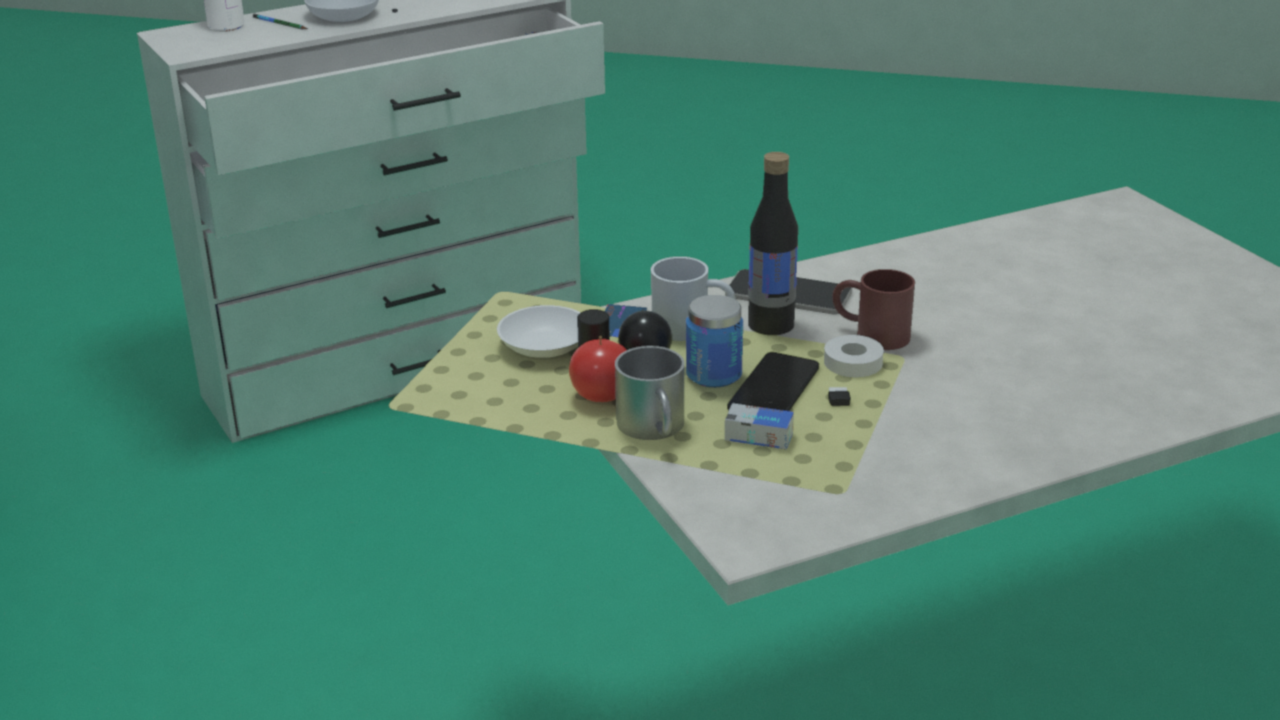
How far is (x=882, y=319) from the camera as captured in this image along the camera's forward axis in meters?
1.931

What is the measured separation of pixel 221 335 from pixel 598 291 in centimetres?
89.8

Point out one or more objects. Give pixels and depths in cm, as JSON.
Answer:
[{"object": "box", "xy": [759, 426], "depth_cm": 175.1}, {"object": "plug", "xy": [839, 396], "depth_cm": 183.5}]

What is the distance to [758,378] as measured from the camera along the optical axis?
1878 millimetres

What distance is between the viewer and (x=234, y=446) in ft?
9.475

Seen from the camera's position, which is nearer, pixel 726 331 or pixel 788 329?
pixel 726 331

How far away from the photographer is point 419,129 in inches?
104.39

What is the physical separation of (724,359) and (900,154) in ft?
7.714

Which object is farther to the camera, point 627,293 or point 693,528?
point 627,293

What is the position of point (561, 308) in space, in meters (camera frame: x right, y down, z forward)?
(-0.100, -0.066, 2.001)

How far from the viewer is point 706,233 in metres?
3.664

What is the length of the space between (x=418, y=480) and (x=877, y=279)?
1.112m

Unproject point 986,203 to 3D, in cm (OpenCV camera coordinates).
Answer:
(83.9, -37.9, 379.3)

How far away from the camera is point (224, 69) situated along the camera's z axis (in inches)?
104.05

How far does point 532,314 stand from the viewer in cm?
200.2

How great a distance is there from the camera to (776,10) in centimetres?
461.3

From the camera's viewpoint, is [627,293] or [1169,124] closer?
[627,293]

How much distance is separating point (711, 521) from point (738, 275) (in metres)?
0.559
